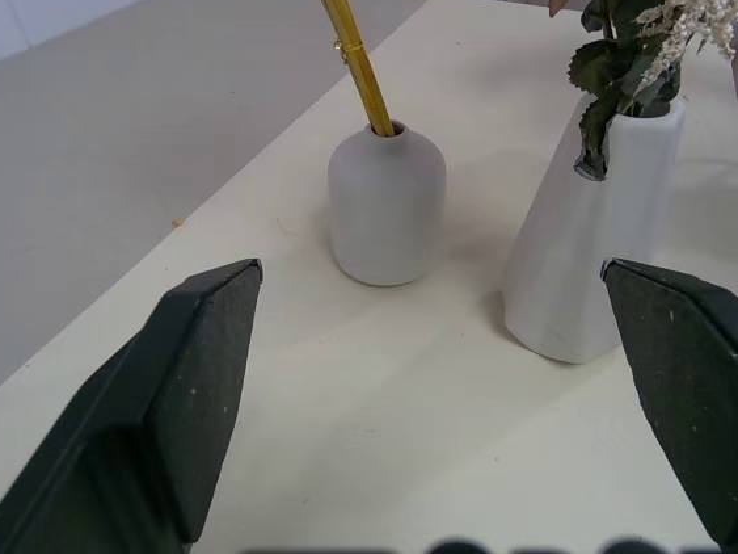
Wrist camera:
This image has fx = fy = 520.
Jaw opening for the shorter rounded white vase at 386,179 (metres)? Answer in JSON.
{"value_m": 0.060}
What depth would a depth sensor at the camera report for the shorter rounded white vase at 386,179 (metres)? Answer in JSON.
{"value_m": 0.248}
